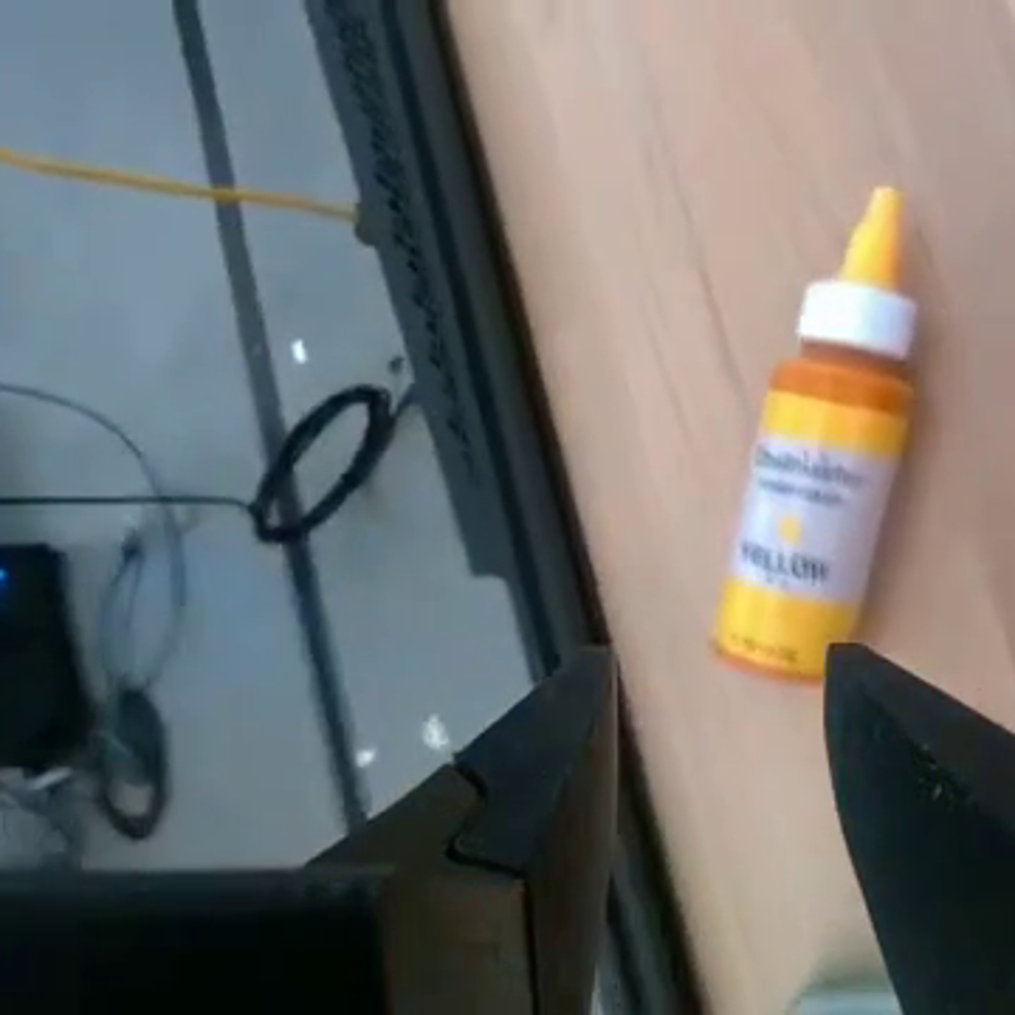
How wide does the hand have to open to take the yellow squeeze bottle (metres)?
0.034 metres

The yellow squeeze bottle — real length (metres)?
0.116 metres

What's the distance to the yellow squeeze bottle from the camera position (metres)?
0.204 metres

